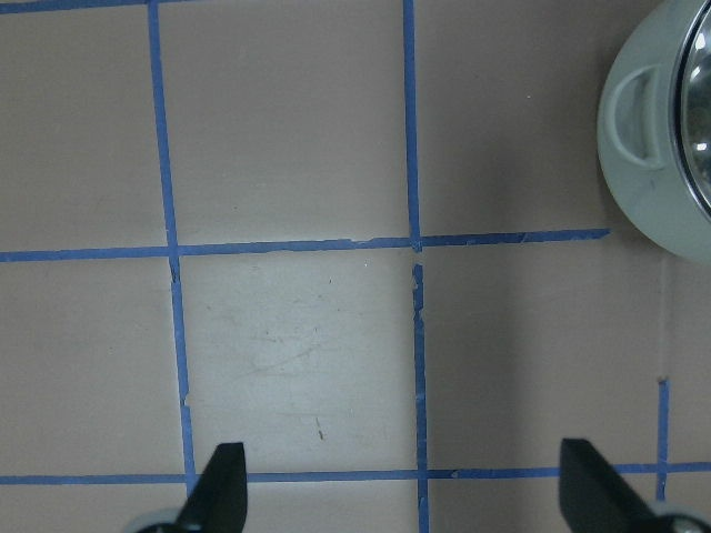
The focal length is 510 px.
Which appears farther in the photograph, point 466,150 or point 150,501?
point 150,501

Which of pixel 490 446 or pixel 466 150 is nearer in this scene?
pixel 466 150

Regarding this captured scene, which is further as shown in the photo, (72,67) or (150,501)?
(150,501)

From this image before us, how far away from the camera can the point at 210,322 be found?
1.695ft

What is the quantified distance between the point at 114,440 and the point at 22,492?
12.2cm

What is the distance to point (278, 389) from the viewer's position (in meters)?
0.522

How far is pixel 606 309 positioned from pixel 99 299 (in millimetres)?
503

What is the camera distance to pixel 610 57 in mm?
472

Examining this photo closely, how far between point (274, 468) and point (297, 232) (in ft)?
0.806

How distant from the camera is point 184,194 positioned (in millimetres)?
503

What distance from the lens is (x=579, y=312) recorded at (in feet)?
1.646

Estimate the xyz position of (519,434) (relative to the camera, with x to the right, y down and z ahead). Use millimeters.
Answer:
(160, 171, 518)

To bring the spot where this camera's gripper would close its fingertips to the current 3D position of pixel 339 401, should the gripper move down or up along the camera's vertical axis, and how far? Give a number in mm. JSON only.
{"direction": "down", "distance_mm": 79}

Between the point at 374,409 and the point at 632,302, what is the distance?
0.897ft

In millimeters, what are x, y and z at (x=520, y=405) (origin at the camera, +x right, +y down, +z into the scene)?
(160, 141, 515)

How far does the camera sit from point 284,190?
1.635 ft

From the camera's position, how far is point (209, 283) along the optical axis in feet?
1.680

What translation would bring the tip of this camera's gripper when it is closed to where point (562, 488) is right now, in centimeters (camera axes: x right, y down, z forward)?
(4.5, 0.4, -1.7)

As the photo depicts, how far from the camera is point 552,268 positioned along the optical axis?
0.498 metres

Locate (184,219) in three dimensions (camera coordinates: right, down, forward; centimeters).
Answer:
(-17.3, -4.5, 50.5)

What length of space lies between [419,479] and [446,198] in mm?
287

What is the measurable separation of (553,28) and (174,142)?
37.1 cm

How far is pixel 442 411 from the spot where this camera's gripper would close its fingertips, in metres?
0.375

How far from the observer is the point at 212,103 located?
491mm

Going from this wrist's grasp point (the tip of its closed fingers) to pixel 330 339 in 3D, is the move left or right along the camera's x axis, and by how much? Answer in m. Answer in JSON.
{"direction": "left", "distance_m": 0.042}
